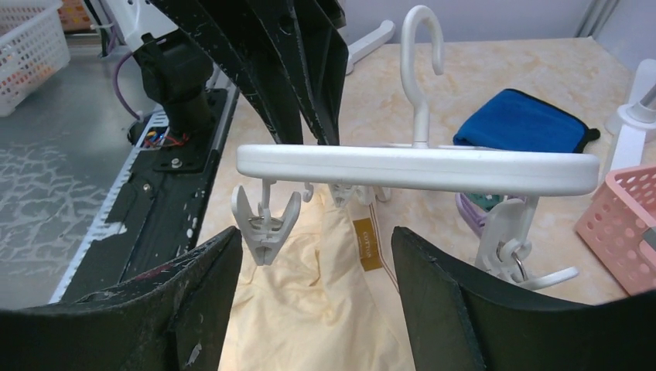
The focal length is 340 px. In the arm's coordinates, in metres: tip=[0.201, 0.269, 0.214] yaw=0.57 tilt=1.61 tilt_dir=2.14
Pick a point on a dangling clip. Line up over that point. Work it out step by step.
Dangling clip: pixel (265, 220)
Where the gripper would land: (322, 363)
Offset right in the image ≈ -0.025 m
Offset up in the image ≈ 0.006 m
Image right, in the arm's axes = (cos(yaw), sin(yaw)) = (cos(0.57), sin(0.57)) = (0.842, 0.540)
Image up, in the arm's axes = (-sin(yaw), cos(yaw)) = (-0.540, 0.842)
Move = offset right × image right + offset up × image up = -0.025 × (0.842, 0.540) + 0.006 × (-0.540, 0.842) = (-0.024, -0.008) m
Goal = tip + move = (0.201, 0.269) + (-0.024, -0.008) = (0.177, 0.261) m
Length of the move = √((-0.024)² + (-0.008)²) = 0.025 m
Lined up before the move (within 0.02 m)? 0.025 ≥ 0.02, so no
